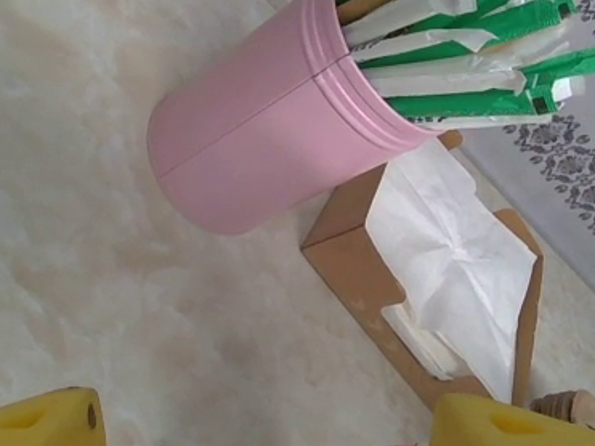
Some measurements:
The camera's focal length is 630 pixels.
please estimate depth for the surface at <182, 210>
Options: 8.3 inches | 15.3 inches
15.3 inches
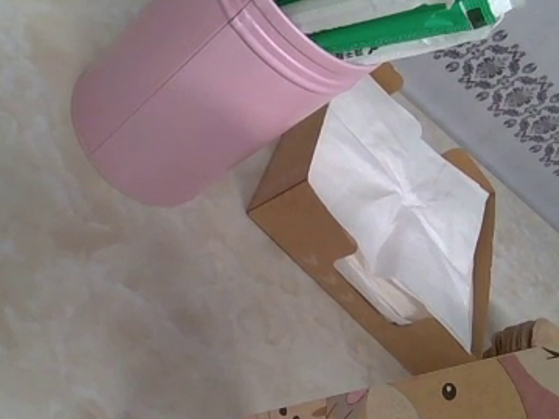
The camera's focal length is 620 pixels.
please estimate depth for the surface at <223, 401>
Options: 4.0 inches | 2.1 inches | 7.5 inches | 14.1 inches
14.1 inches
